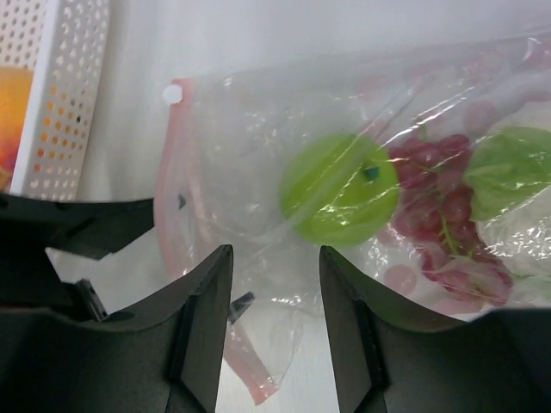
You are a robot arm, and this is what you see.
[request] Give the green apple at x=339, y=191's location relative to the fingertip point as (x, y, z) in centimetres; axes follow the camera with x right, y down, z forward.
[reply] 4.2, -3.2, 7.7
